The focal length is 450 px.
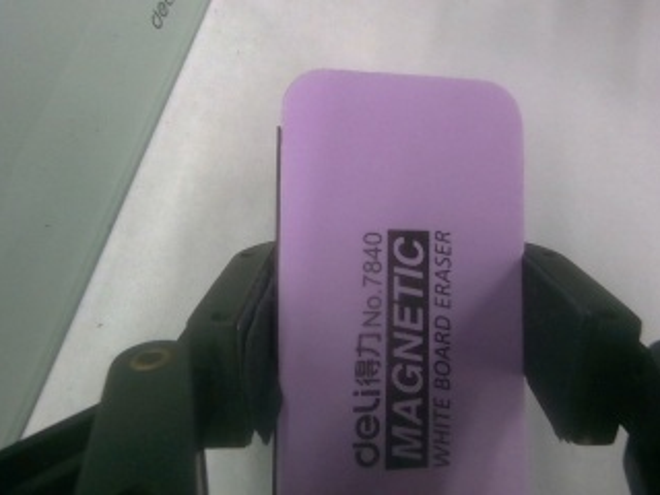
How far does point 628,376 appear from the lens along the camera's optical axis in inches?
2.60

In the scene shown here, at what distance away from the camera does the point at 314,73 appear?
80 mm

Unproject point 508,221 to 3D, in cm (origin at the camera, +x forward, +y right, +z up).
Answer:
(8.0, 3.3, 0.5)

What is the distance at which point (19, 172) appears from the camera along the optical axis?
0.340ft

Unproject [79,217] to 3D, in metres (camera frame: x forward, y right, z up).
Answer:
(0.120, -0.065, 0.008)

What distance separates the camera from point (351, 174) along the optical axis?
78mm

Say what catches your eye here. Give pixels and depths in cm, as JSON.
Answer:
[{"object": "purple magnetic whiteboard eraser", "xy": [399, 279], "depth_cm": 7.7}]

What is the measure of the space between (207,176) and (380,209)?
76 mm

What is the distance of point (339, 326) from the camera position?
0.248 feet

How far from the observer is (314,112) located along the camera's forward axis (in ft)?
0.26

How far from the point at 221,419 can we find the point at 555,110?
0.15 metres

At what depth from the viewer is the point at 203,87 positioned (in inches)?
5.67

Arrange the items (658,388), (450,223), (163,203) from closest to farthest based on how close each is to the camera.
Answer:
1. (658,388)
2. (450,223)
3. (163,203)

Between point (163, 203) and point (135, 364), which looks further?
point (163, 203)

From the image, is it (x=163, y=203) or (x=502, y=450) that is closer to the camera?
(x=502, y=450)

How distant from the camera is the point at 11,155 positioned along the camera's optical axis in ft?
0.33

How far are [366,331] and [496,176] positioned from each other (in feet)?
0.12
